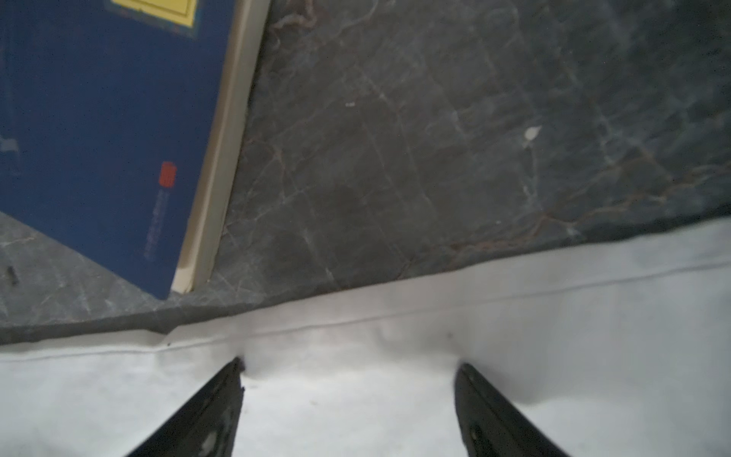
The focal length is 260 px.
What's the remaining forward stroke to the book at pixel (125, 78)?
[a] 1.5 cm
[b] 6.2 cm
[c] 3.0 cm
c

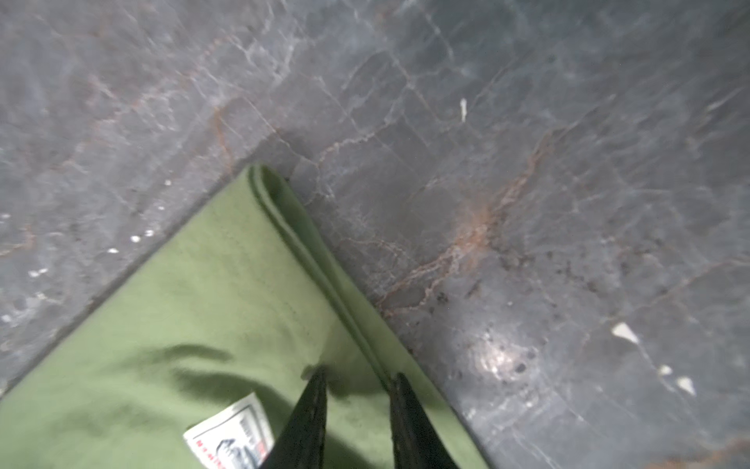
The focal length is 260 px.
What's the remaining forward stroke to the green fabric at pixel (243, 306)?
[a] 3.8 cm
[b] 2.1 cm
b

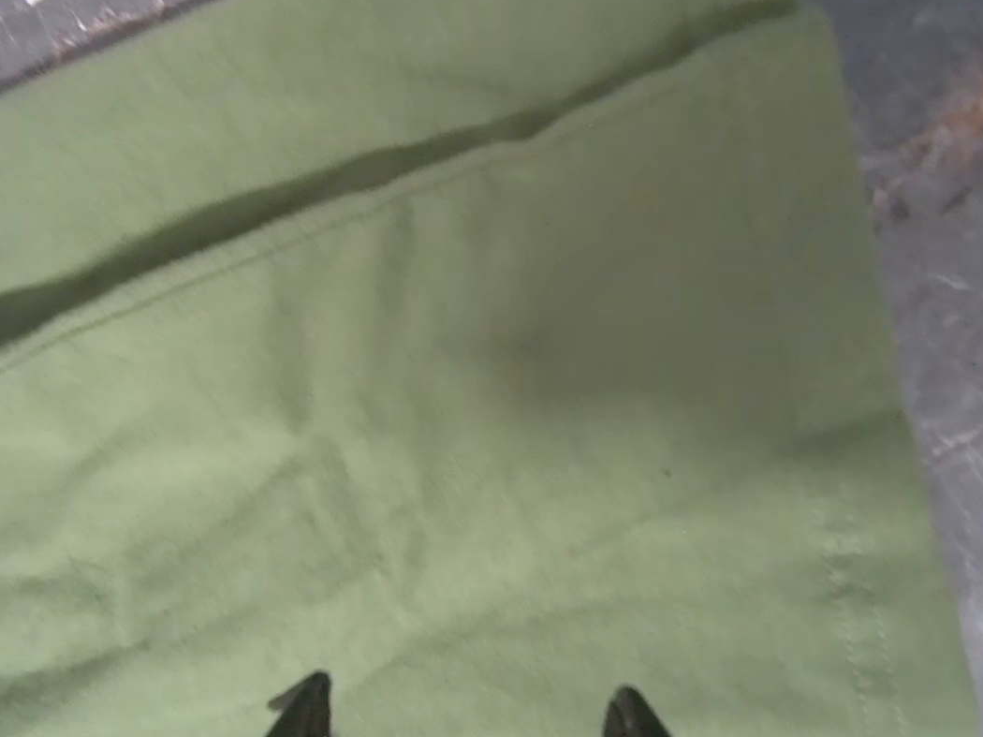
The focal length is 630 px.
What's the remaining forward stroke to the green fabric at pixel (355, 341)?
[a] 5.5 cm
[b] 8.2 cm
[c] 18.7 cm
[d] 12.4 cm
b

